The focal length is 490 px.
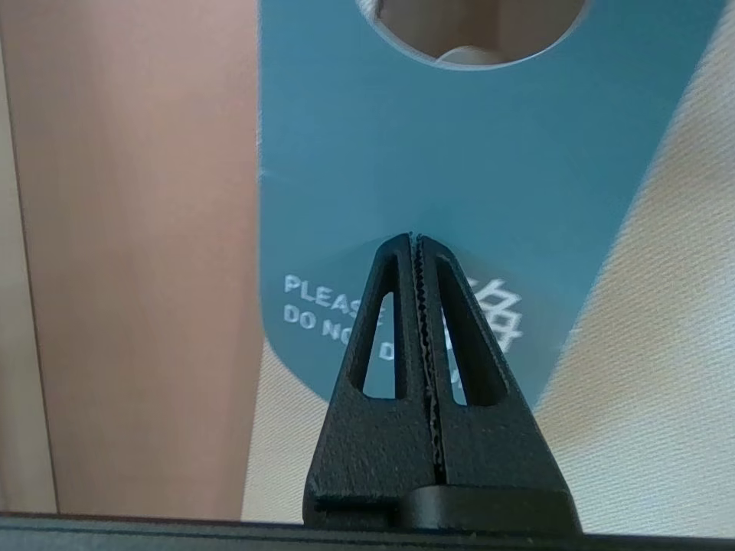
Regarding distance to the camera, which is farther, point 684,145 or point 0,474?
point 0,474

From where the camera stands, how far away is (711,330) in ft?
0.397

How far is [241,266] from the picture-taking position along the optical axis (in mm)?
248

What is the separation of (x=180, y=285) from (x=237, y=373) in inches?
2.37

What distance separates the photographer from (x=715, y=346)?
122 mm

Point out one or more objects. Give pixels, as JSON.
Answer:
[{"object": "sign", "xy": [455, 153]}]

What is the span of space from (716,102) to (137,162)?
25.4 cm

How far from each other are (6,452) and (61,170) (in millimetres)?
320

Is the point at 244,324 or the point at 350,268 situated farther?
the point at 244,324

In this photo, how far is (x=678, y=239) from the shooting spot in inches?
4.67

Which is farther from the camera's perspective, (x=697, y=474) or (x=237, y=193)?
(x=237, y=193)

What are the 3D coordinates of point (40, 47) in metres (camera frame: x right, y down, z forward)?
(-0.187, -0.130, 0.279)

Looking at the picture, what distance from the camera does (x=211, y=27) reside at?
0.682 ft

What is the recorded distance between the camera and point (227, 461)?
0.322m

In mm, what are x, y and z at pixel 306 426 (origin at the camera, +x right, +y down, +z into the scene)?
(-25, 62, 202)

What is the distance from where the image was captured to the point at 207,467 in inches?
13.26

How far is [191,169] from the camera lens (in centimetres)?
24.3

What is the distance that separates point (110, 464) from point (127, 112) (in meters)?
0.318
